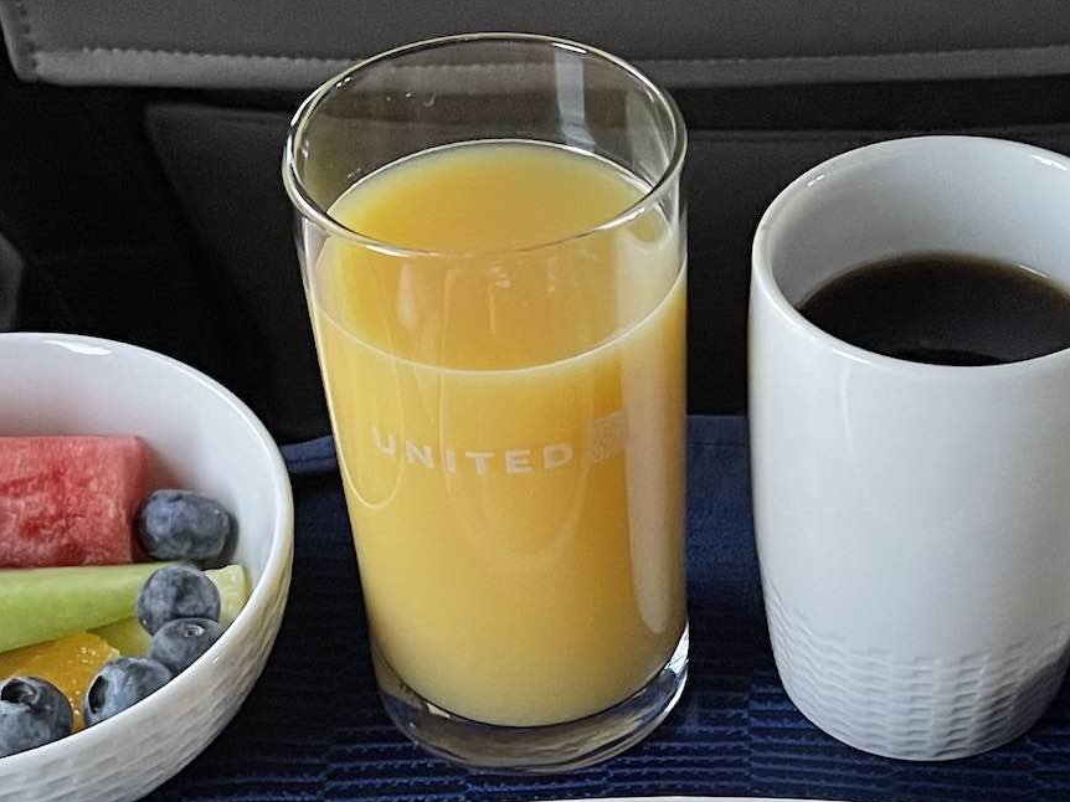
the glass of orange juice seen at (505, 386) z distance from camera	41.9 cm
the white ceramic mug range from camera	41.1 cm
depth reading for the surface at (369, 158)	45.2 cm
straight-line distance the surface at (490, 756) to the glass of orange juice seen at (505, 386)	8.9 cm
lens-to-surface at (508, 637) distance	46.4 cm
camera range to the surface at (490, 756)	48.5 cm
